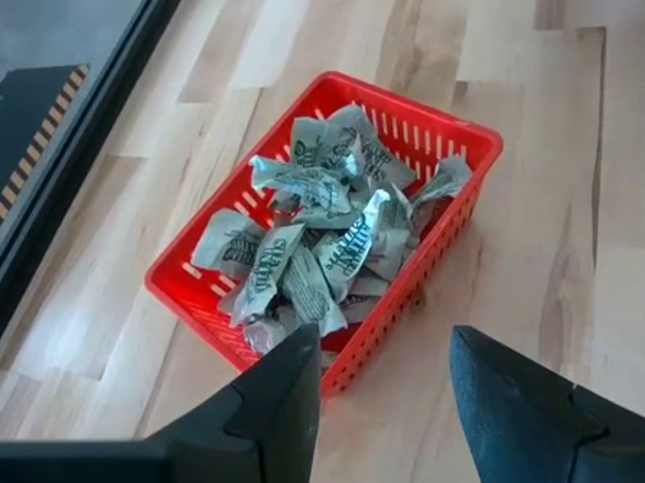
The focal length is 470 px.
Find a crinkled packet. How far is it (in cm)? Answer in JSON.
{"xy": [227, 247], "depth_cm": 23.3}
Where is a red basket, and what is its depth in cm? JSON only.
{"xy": [422, 134], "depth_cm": 23.8}
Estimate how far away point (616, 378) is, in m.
0.205
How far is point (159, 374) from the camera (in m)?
0.269
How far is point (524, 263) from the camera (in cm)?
23.9
